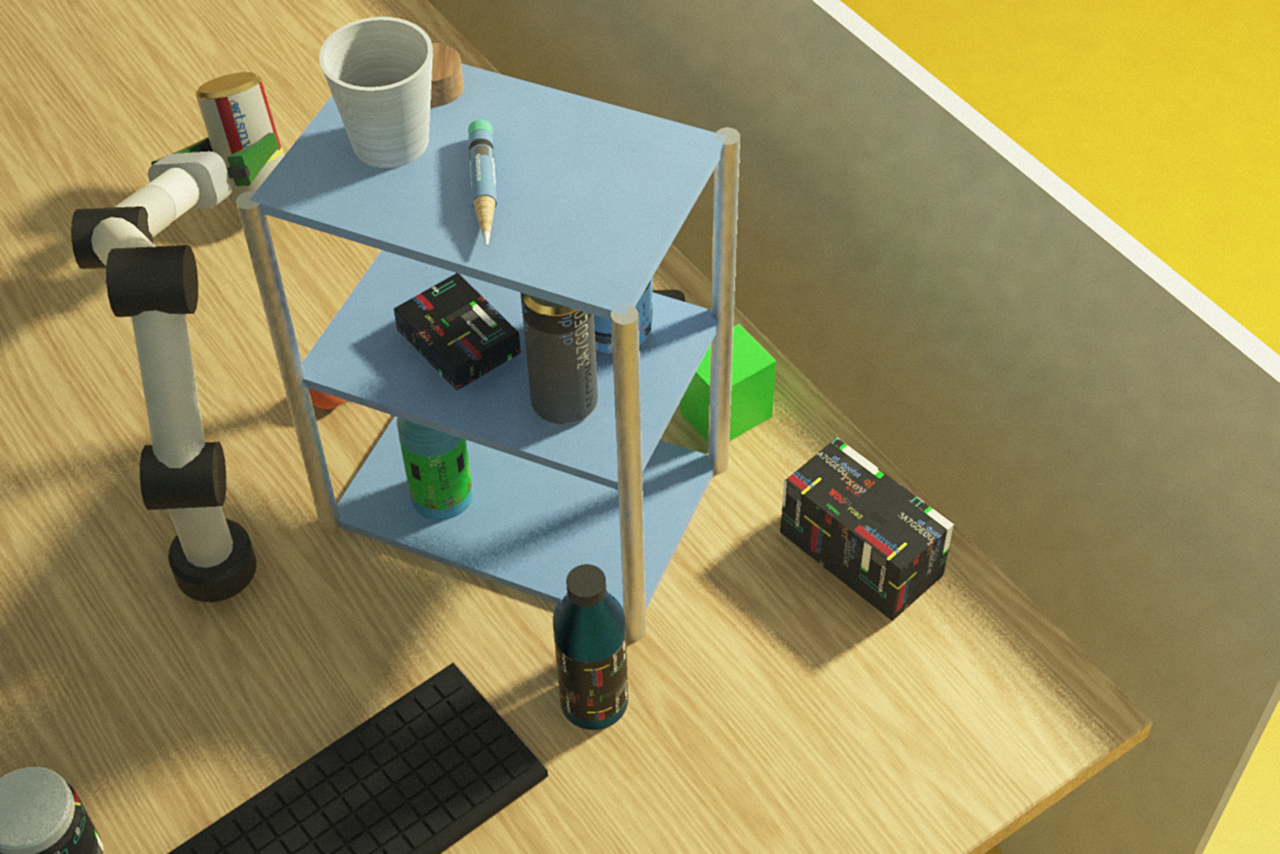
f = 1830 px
The cup at pixel 385,111 has a depth from the camera of 4.2 feet.
The range from the camera to the marker at pixel 482,174 is 4.3 feet.
The z-distance from the camera to the spot at pixel 116,322 is 5.9 feet.
From the lens, the can at pixel 560,360 is about 4.5 feet away.
The bottle at pixel 435,470 is at a depth of 5.1 feet.
The range from the camera to the spot at pixel 396,447 is 5.5 feet.
The distance between the lens and the spot at pixel 240,375 is 5.7 feet.
